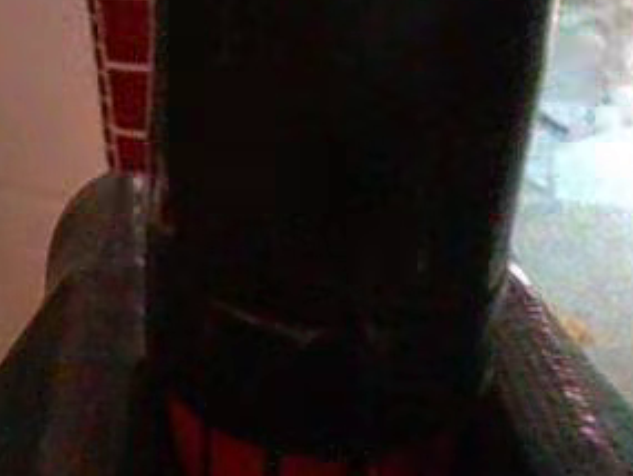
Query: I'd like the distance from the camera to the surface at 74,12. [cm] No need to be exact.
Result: 58 centimetres
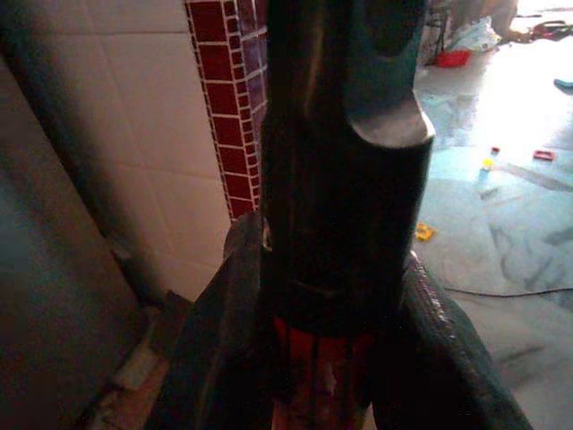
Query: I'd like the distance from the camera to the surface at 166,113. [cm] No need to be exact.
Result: 60 centimetres
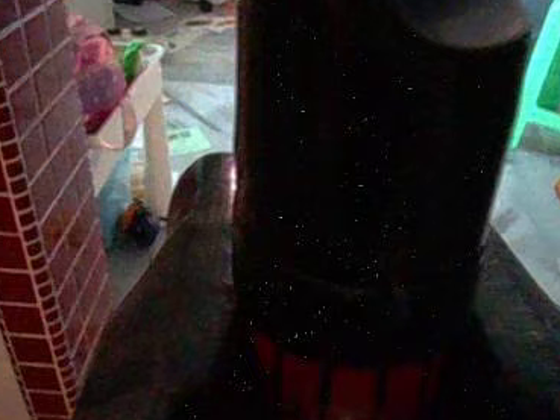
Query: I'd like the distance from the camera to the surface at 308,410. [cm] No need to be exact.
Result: 7 centimetres
